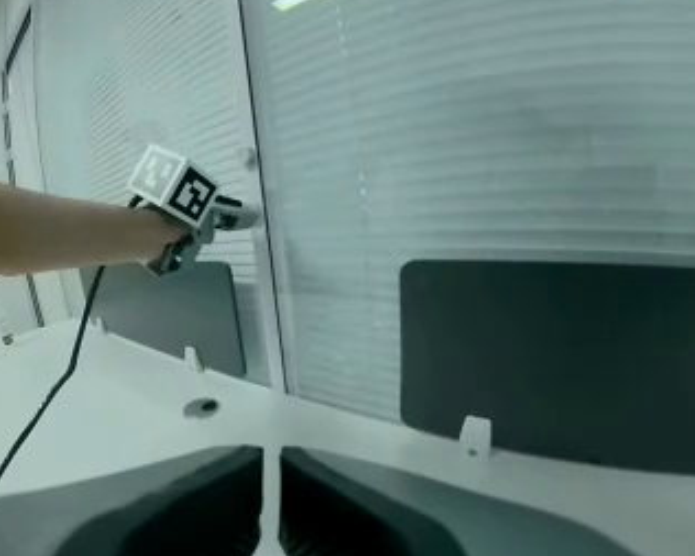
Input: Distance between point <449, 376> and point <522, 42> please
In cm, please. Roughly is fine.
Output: 39 cm
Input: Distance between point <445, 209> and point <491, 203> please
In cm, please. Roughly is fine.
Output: 5 cm
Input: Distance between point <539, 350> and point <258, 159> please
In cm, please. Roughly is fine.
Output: 47 cm
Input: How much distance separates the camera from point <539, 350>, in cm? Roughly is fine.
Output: 35 cm
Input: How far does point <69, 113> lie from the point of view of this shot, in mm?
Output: 779 mm
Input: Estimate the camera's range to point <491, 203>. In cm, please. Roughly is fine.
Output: 38 cm
